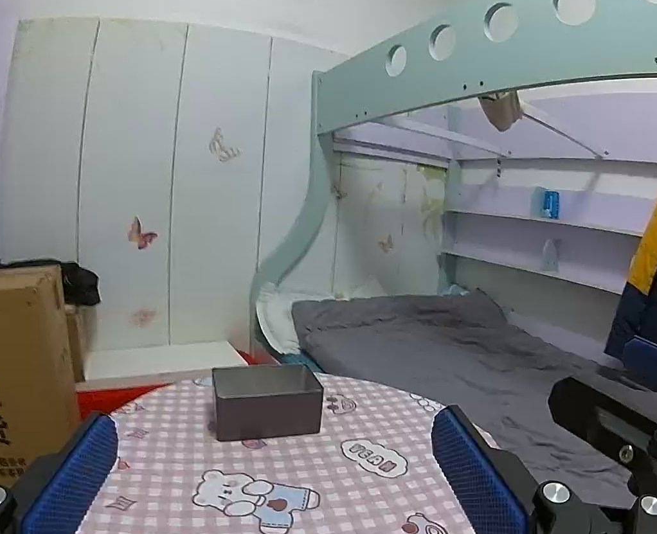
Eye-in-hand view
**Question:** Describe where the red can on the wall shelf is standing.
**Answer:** The can on the upper wall shelf is blue, not red.

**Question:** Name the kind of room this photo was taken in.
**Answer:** A bedroom

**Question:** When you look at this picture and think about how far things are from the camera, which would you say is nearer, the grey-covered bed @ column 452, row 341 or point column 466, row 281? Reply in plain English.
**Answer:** Closer: the grey-covered bed @ column 452, row 341

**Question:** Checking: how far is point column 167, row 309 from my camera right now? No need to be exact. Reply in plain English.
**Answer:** Maybe 5 feet.

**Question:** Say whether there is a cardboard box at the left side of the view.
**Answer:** Yes, a brown cardboard box stands at the left edge.

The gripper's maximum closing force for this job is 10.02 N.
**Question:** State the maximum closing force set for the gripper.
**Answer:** The maximum closing force is set to 10.02 N.

